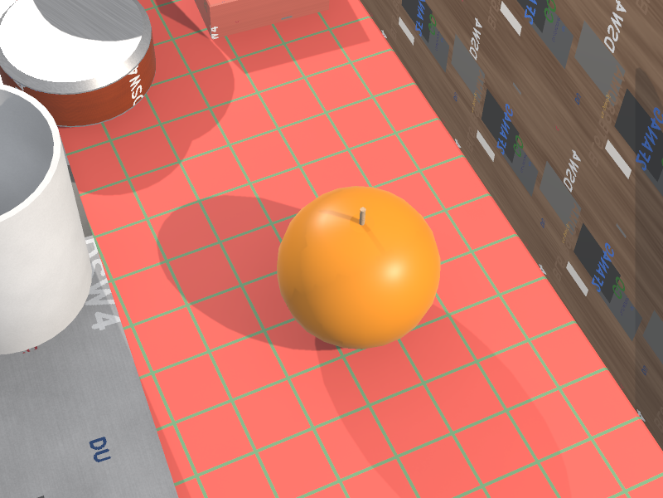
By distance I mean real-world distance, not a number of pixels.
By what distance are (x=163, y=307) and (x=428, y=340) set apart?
131 mm

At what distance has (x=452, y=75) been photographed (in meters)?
1.16

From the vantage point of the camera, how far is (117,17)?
2.175ft

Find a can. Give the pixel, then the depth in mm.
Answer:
[79,56], 645 mm

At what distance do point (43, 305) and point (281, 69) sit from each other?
8.33 inches

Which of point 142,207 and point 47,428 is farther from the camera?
point 142,207

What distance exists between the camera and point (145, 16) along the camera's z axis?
66.7cm

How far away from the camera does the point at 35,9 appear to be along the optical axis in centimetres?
66.5

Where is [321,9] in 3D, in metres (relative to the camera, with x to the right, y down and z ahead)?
(-0.006, -0.141, 0.720)

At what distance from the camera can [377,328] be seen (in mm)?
549

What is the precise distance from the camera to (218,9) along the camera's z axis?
689mm

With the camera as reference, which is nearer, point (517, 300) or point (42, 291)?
point (42, 291)

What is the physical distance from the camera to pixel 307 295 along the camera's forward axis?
1.795ft

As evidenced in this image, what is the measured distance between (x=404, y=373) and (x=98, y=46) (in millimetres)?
241

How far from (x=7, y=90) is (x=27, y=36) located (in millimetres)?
117

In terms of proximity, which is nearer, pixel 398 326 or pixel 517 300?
pixel 398 326

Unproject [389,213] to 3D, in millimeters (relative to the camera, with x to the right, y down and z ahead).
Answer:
(26, -16, 552)

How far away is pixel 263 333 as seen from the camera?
1.951 feet
